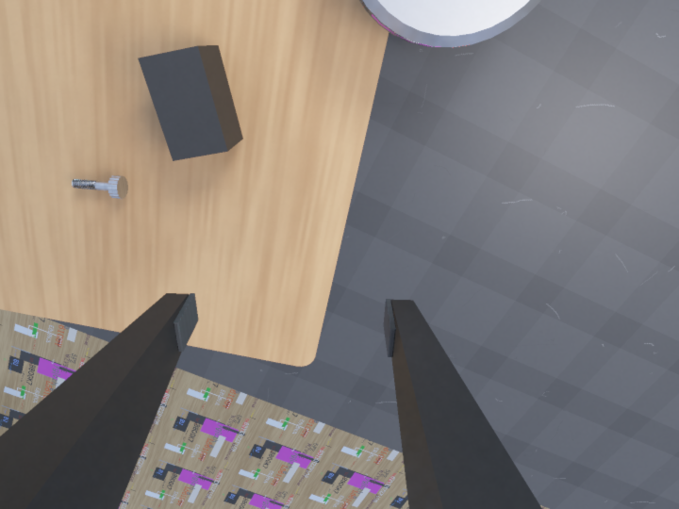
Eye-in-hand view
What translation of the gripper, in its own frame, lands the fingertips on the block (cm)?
left: 4.6cm, up: 5.8cm, forward: 7.1cm
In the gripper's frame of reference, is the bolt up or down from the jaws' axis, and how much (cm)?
up: 1.4cm
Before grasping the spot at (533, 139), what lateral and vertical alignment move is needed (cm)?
right: 11.1cm, up: 3.6cm
